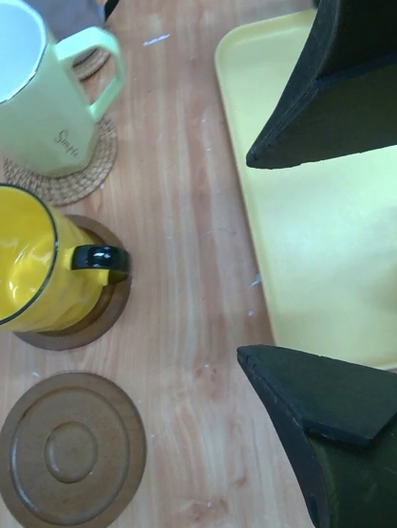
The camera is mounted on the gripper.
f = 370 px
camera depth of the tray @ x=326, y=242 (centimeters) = 28
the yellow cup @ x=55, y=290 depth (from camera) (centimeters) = 22
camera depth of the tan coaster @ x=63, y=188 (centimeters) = 32
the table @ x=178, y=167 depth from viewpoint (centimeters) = 32
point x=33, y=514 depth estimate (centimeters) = 26
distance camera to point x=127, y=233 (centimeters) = 31
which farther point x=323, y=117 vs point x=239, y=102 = point x=239, y=102
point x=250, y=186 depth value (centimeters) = 30
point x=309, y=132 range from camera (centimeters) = 10
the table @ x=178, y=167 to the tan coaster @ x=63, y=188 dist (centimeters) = 10
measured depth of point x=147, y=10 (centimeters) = 36
